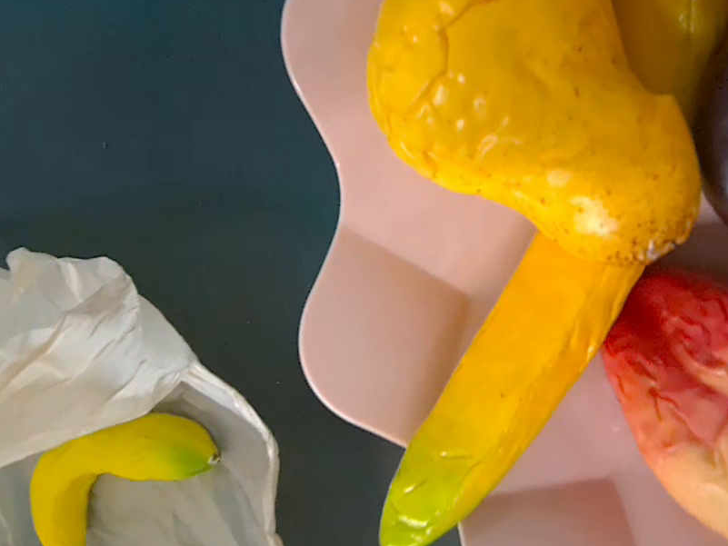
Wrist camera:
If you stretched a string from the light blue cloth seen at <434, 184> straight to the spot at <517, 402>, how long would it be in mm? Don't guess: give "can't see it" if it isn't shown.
can't see it
Judging from the image, how far is the spot at <656, 425> from the spot at <649, 355> in mm?
17 millimetres
Locate a pink dish with one point. Don't guess: give "can't see it" if it isn't shown.
<369, 326>
Give the depth of the banana seen at <500, 404> relative to the camera. [mm]
Don't guess: give "can't see it" if it isn't shown.
160 millimetres
